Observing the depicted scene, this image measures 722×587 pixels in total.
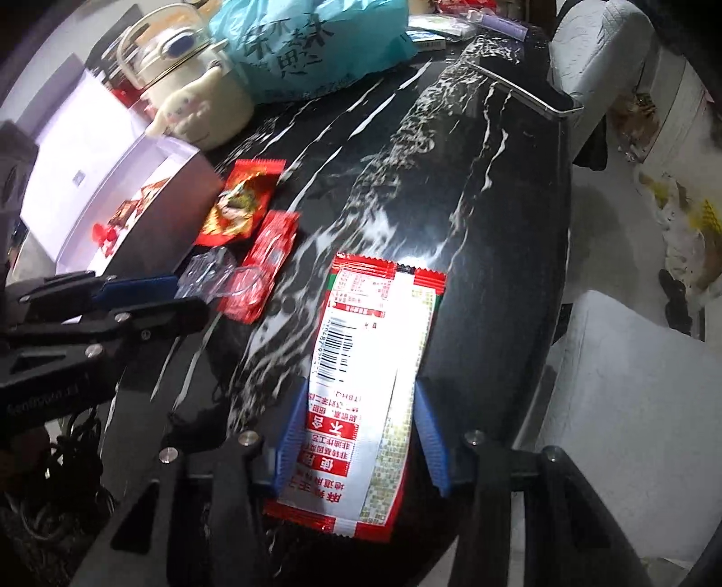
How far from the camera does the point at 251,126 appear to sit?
0.247 m

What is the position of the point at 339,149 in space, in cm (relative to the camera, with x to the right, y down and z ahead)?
(-1.6, -13.2, 19.6)

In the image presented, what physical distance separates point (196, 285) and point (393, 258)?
11.8cm

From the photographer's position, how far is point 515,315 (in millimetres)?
131

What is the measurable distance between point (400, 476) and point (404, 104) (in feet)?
0.933

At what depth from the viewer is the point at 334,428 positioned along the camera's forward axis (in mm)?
111

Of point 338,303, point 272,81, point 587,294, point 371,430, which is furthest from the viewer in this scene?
point 587,294

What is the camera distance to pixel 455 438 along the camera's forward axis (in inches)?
2.99

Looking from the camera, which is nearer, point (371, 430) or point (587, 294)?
point (371, 430)

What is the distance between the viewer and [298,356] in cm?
14.8

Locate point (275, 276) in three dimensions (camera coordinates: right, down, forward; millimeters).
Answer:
(-52, -23, 168)

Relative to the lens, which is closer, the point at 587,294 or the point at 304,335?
the point at 304,335

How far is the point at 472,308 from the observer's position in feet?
0.450

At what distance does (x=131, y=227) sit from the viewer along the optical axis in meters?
0.141

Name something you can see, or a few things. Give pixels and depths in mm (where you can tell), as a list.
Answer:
- white chair [632,407]
- long red-and-white sachet [375,361]: 121 mm

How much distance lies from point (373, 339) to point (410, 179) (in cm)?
11.6

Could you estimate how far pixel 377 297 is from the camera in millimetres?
134

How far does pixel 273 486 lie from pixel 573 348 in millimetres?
514
